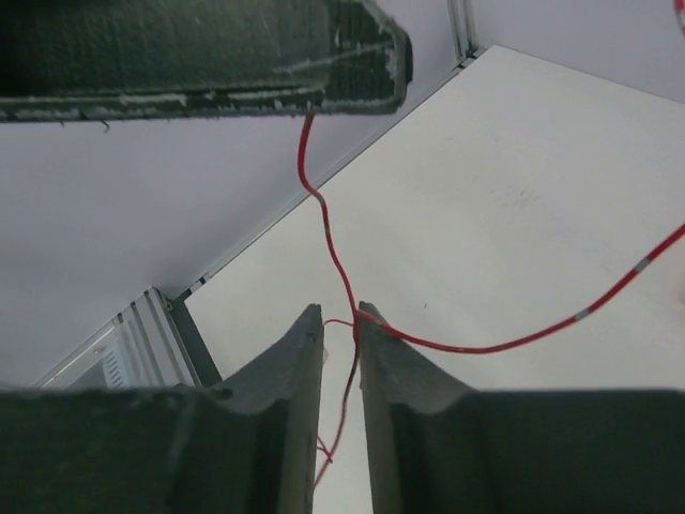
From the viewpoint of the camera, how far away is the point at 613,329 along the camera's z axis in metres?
0.433

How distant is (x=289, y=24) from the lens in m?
0.063

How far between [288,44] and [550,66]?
73.7 centimetres

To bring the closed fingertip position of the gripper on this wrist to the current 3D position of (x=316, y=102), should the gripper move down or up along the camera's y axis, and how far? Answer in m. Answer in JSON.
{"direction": "up", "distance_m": 0.042}

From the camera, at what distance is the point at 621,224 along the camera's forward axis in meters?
0.488

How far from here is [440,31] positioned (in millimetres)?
745

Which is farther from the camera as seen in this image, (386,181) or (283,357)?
(386,181)

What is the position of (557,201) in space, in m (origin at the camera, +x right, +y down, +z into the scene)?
(0.274, -0.078, 0.533)

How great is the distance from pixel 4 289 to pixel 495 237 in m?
0.687

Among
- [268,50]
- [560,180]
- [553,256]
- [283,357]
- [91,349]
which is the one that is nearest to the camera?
[268,50]

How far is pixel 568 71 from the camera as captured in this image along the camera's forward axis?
640 millimetres

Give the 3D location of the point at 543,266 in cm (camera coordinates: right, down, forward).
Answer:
(23.8, 0.4, 49.6)

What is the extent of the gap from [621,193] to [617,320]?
0.559ft

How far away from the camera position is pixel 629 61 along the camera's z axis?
55.6 cm

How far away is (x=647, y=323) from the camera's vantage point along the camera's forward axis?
42.5 centimetres

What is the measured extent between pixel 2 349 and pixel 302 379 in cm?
77.5

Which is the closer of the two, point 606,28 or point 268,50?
point 268,50

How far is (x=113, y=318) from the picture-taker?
2.358ft

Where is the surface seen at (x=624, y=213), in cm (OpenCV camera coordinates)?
(33.5, -5.9, 49.3)

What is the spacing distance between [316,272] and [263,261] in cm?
10.1

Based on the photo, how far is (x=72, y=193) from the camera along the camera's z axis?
1.861 feet

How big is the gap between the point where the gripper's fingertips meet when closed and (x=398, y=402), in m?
0.083

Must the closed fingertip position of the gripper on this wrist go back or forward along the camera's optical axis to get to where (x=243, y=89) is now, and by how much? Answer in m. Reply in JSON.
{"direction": "back", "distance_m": 0.085}

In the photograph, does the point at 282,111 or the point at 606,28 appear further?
the point at 606,28

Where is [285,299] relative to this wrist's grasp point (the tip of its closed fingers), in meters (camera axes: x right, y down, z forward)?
(-0.084, 0.036, 0.460)

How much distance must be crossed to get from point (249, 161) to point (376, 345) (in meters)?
0.639

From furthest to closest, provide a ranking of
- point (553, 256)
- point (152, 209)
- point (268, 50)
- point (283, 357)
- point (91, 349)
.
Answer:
point (91, 349) > point (152, 209) > point (553, 256) > point (283, 357) > point (268, 50)
